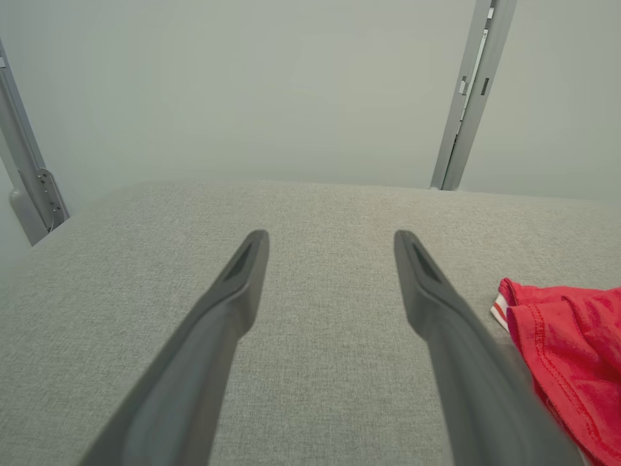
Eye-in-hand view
[request] Please tell me the depth of the spot at (127, 299) as seen from the camera. In meters, please.
[reply] 0.271
[request] What is the distance between the spot at (573, 358) and the spot at (257, 224), measured point to point in meters?
[reply] 0.299
[request] From where this photo was taken, how far away is the spot at (573, 358) in meters?
[reply] 0.199
[request] What depth would a depth sensor at the camera report for the spot at (196, 237) in meters?
[reply] 0.345
[request] How far does the spot at (44, 232) lie from the point of view of this shot in meters?
[reply] 0.770
[request] the camera and the spot at (270, 81) less than 1 metre apart?
[reply] Yes
[request] Kindly provide the distance between the spot at (44, 232) and the spot at (127, 299). In meters, please.
[reply] 0.705
[request] How far into the scene is the spot at (210, 387), counting from the camera in meters?
[reply] 0.066
